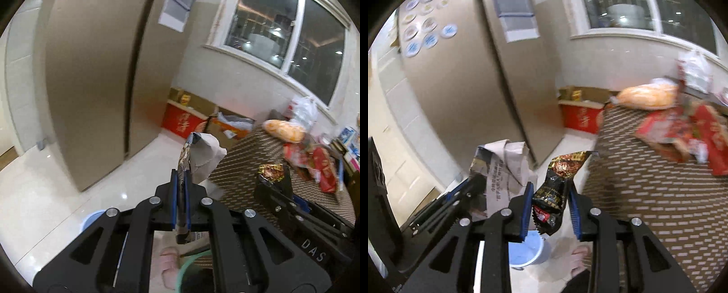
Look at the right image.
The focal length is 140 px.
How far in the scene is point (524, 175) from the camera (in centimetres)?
20.3

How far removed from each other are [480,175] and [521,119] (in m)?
0.718

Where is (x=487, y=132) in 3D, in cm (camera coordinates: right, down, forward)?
(-32.7, -9.7, 67.5)

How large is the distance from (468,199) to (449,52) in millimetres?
634

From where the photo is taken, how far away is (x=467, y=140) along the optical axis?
592mm

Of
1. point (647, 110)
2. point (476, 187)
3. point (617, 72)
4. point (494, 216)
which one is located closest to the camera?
point (494, 216)

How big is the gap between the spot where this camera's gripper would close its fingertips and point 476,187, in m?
0.089

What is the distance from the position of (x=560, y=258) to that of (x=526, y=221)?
74.5cm

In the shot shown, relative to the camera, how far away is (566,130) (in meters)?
1.431

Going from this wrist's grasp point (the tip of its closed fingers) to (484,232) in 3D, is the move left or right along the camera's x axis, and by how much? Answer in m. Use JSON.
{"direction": "left", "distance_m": 0.036}

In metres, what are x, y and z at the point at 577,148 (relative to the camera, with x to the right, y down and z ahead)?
(0.251, -0.023, 1.206)

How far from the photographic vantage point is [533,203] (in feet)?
0.336

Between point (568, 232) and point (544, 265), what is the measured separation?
9.50 inches

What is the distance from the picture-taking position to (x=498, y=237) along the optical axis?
0.174 ft

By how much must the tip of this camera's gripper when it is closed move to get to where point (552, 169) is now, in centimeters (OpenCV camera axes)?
(0.2, -2.0, -0.5)

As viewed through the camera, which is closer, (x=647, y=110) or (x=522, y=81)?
(x=647, y=110)

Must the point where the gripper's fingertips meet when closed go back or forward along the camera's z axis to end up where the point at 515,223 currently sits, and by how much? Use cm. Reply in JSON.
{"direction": "back", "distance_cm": 6.2}

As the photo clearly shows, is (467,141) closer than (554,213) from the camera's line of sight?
No

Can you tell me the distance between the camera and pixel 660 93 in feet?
0.564

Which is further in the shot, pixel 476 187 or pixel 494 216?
pixel 476 187

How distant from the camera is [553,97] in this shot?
1052 millimetres

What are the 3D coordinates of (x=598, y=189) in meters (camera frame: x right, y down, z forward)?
(0.067, 0.052, 0.176)

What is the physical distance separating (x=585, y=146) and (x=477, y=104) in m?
0.930

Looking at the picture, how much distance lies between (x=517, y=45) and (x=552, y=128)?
696 mm

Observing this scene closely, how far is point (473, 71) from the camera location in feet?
1.639

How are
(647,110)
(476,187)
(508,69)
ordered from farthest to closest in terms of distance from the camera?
(508,69)
(647,110)
(476,187)

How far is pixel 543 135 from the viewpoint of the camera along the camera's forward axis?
1.061m
